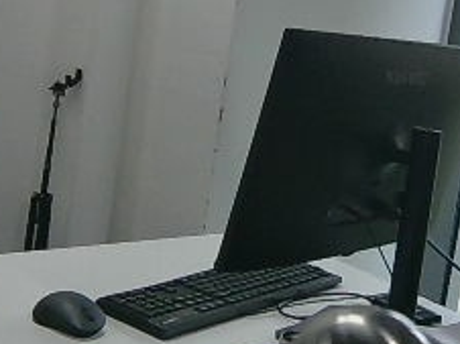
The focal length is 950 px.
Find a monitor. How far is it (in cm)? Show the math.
Pixel: (365, 119)
Edges: (329, 255), (385, 40)
Size in pixels = √((385 − 329)² + (255 − 40)²) = 222 px
Actual size ≈ 30.9 cm
Depth = focal length × actual size ÷ size in pixels = 950 × 30.9 ÷ 222 = 132.2 cm
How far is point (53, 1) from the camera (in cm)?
286.9
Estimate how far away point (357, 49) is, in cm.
121.8
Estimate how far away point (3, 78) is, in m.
2.807
